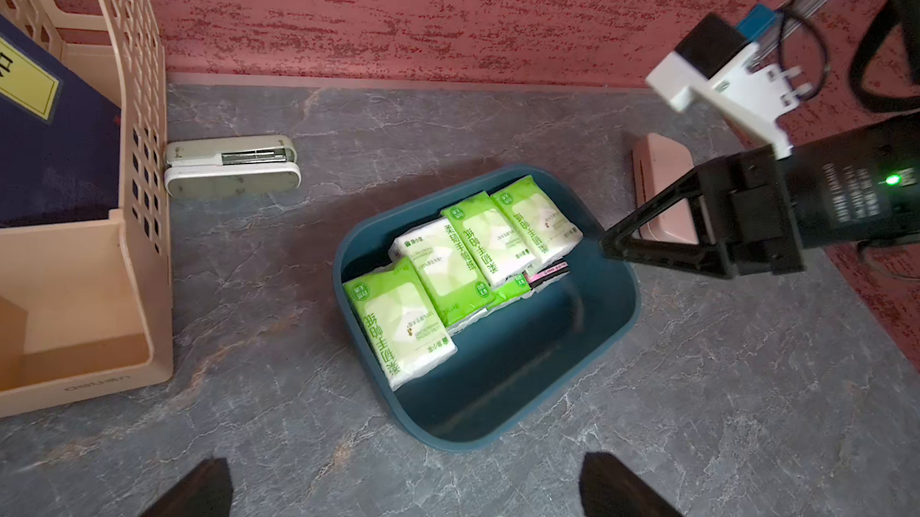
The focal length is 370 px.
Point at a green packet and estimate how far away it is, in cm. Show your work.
Position in the image: (412, 345)
Edge pixels: (376, 270), (426, 373)
Span in the image = √((426 - 376)² + (373 - 270)²) = 114 px
Real span ≈ 7.3 cm
Depth = focal length × real span / span in the image = 370 × 7.3 / 114 = 23.7 cm
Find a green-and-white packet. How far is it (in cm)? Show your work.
Position in the image: (500, 251)
Edge pixels: (465, 200), (515, 276)
Span in the image = √((515 - 465)² + (276 - 200)²) = 91 px
Real span ≈ 7.3 cm
Depth = focal length × real span / span in the image = 370 × 7.3 / 91 = 29.7 cm
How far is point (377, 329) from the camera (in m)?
0.242
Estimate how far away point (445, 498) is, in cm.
26.6
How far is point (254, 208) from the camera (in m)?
0.328
